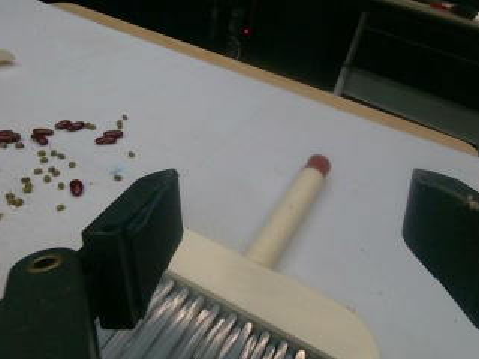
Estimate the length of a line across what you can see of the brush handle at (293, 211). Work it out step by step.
Actual size ≈ 2.1 cm
Endpoints: (280, 203), (303, 217)
Size in pixels = √((303 − 280)² + (217 − 203)²) = 27 px
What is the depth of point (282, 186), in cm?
28.8
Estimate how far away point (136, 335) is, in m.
0.164
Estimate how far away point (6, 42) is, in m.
0.406
